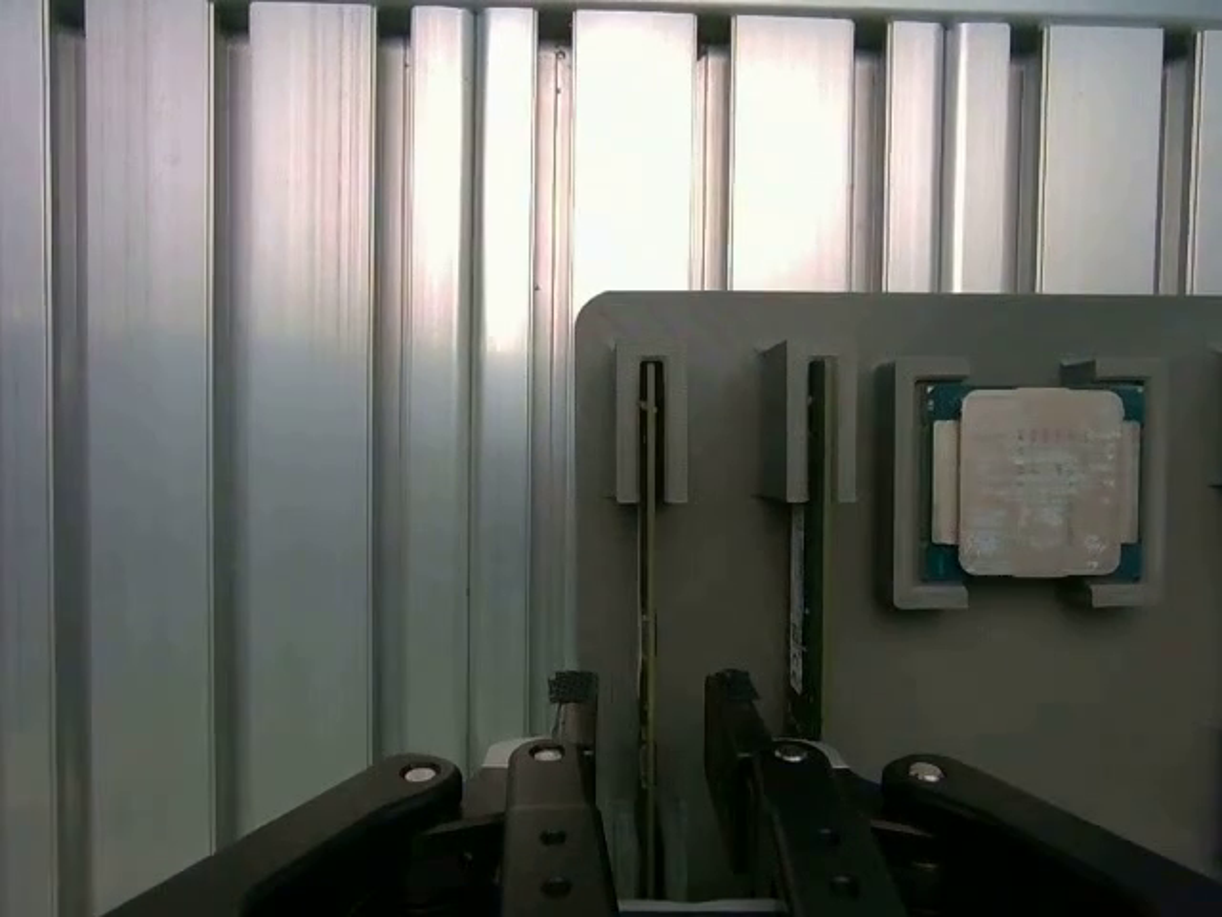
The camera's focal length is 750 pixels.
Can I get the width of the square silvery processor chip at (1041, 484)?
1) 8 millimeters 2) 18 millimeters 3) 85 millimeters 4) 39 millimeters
4
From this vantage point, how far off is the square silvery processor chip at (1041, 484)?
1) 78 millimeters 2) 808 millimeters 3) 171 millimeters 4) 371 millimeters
3
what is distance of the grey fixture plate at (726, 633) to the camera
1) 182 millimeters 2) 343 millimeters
1
